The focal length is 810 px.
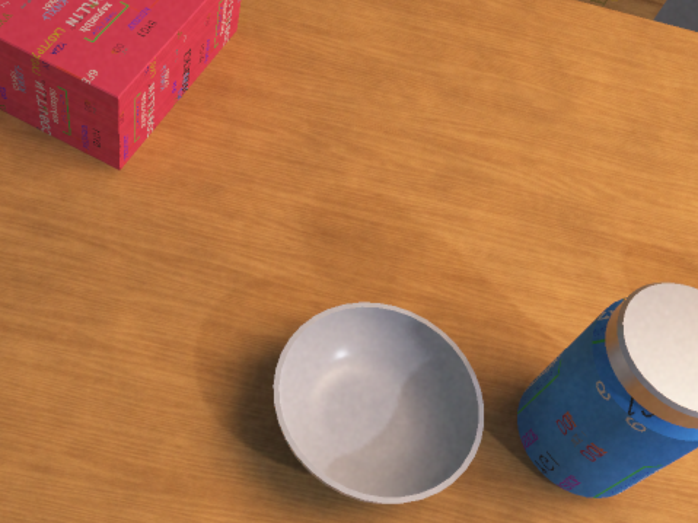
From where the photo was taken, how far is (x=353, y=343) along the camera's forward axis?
18.39 inches

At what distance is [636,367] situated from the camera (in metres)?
0.374

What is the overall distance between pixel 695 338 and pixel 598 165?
244 mm

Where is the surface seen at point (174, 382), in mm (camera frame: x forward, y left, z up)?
(442, 97, -67)

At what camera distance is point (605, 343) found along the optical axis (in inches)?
15.63

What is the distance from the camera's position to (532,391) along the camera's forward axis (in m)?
0.462

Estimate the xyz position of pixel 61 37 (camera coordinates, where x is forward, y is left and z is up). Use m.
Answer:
(0.473, 0.169, 0.132)

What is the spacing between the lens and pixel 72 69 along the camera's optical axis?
461 millimetres

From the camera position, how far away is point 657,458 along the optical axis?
15.85 inches

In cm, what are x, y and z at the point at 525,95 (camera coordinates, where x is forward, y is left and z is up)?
(63.3, -13.3, 12.6)

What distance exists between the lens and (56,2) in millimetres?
487

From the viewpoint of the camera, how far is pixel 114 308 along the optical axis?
1.504ft

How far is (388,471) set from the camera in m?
0.438
